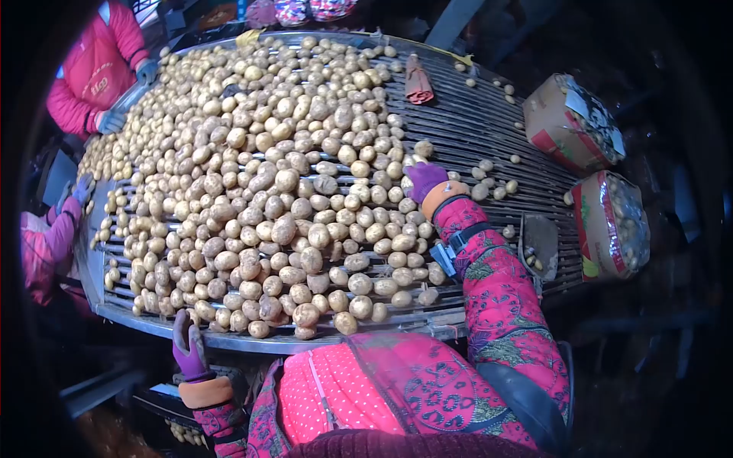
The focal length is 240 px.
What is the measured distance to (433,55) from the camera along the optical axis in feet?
2.381

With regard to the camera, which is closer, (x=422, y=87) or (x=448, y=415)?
(x=448, y=415)

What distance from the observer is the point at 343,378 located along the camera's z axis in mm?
237

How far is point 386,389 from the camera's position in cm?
18.4

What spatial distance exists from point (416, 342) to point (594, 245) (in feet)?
2.821

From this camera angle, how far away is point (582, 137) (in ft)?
1.843

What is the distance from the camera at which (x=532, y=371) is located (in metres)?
0.158

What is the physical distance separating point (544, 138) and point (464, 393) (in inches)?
37.63

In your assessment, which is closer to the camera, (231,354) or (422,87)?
(422,87)

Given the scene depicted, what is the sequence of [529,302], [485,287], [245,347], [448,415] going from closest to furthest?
[448,415] → [529,302] → [485,287] → [245,347]

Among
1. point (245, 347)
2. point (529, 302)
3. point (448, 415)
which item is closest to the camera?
point (448, 415)

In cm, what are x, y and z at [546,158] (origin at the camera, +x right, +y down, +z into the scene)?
(72.6, -31.8, 79.1)

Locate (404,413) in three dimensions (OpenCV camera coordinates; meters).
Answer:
(0.023, 0.154, 0.156)

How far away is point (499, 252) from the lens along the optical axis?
1.119 ft

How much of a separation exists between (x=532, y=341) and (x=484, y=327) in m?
0.075

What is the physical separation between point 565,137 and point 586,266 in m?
0.521

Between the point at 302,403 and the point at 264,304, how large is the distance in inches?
9.32

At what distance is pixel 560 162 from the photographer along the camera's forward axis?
79.2 centimetres

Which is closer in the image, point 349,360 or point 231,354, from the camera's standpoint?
point 349,360

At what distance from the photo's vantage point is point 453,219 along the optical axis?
407 millimetres

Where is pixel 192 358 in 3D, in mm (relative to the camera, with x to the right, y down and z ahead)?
(-305, 206, 252)

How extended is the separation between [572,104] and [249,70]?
1.095 metres

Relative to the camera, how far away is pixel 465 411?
134 mm
